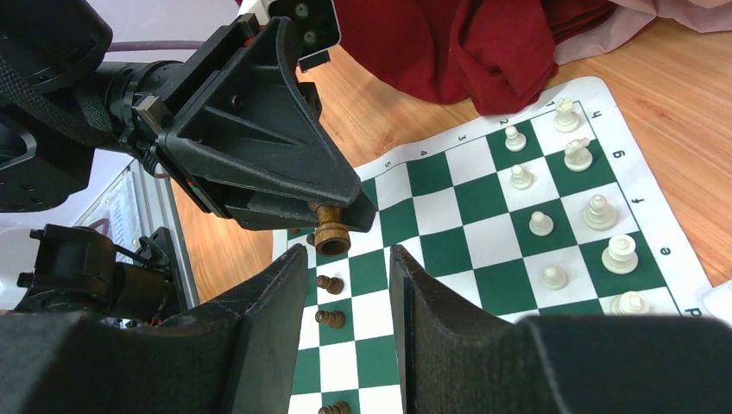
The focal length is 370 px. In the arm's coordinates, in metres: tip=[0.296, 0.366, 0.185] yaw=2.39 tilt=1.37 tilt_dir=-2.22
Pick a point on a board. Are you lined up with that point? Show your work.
Board: pixel (453, 213)
Where the gripper would land if it went straight down: (347, 253)
Gap right in the picture: about 0.006 m
Gap up in the picture: about 0.085 m
Picture right, in the arm's axes = (cos(yaw), sin(yaw)) = (cos(2.39), sin(2.39)) = (-0.731, 0.683)
Picture up, in the arm's axes = (-sin(yaw), cos(yaw)) = (-0.683, -0.731)
Move = gap right * picture right + gap up * picture up = 0.006 * (-0.731, 0.683) + 0.085 * (-0.683, -0.731) = (-0.062, -0.058) m
New position = tip + move = (0.296, 0.366) + (-0.062, -0.058) = (0.234, 0.308) m
Distance to move = sqrt((-0.062)^2 + (-0.058)^2) = 0.085 m
Lined up (within 0.02 m)? 0.085 >= 0.02, so no
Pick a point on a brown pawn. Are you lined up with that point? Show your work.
Brown pawn: pixel (331, 284)
Where the gripper would land if it went straight down: (347, 253)
Gap right in the picture: about -0.109 m
Gap up in the picture: about 0.039 m, ignoring height (the point only appears below the landing spot because of the viewpoint)
Picture right, in the arm's axes = (cos(yaw), sin(yaw)) = (cos(2.39), sin(2.39)) = (-0.731, 0.683)
Picture up, in the arm's axes = (-sin(yaw), cos(yaw)) = (-0.683, -0.731)
Move = gap right * picture right + gap up * picture up = -0.109 * (-0.731, 0.683) + 0.039 * (-0.683, -0.731) = (0.053, -0.103) m
New position = tip + move = (0.296, 0.366) + (0.053, -0.103) = (0.349, 0.263) m
Distance to move = sqrt(0.053^2 + (-0.103)^2) = 0.116 m
Lined up (within 0.02 m)? 0.116 >= 0.02, so no
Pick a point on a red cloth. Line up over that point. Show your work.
Red cloth: pixel (451, 49)
Where the gripper would land if it went straight down: (347, 253)
Gap right in the picture: about 0.034 m
Gap up in the picture: about 0.203 m
Picture right, in the arm's axes = (cos(yaw), sin(yaw)) = (cos(2.39), sin(2.39)) = (-0.731, 0.683)
Picture up, in the arm's axes = (-sin(yaw), cos(yaw)) = (-0.683, -0.731)
Move = gap right * picture right + gap up * picture up = 0.034 * (-0.731, 0.683) + 0.203 * (-0.683, -0.731) = (-0.164, -0.125) m
New position = tip + move = (0.296, 0.366) + (-0.164, -0.125) = (0.132, 0.241) m
Distance to move = sqrt((-0.164)^2 + (-0.125)^2) = 0.206 m
Already lined up (within 0.02 m)? 0.206 >= 0.02, so no
